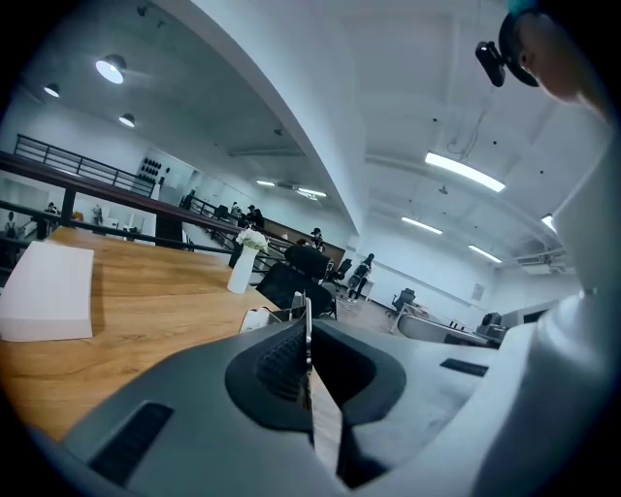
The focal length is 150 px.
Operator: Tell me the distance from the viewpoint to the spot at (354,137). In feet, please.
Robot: 7
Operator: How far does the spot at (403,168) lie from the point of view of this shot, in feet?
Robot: 9
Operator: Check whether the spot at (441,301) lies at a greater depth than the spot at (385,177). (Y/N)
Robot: Y
